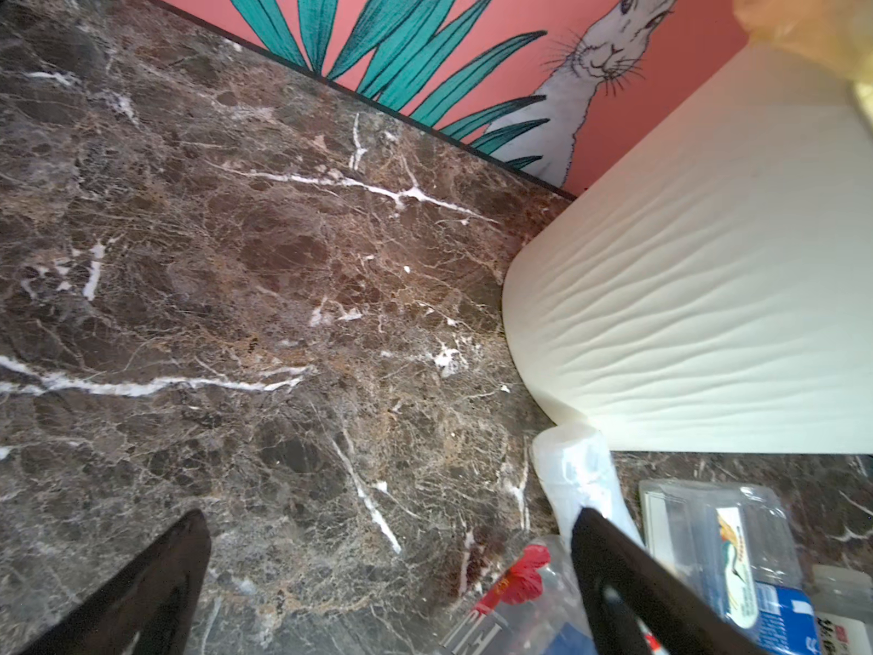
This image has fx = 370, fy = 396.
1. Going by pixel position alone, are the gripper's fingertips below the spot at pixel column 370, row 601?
No.
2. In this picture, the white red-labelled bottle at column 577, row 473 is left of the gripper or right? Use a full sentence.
With respect to the fingers, the white red-labelled bottle at column 577, row 473 is located on the right.
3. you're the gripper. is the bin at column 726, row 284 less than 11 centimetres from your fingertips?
no
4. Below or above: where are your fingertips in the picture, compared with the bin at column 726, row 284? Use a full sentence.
In the picture, the fingertips are below the bin at column 726, row 284.
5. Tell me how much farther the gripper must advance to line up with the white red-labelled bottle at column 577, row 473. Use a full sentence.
Along the tool axis, the white red-labelled bottle at column 577, row 473 sits beyond the tool tip by 129 millimetres.
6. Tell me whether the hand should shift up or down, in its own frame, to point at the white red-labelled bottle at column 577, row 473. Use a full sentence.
In the gripper frame, pointing straight at the white red-labelled bottle at column 577, row 473 requires the gripper to move down.
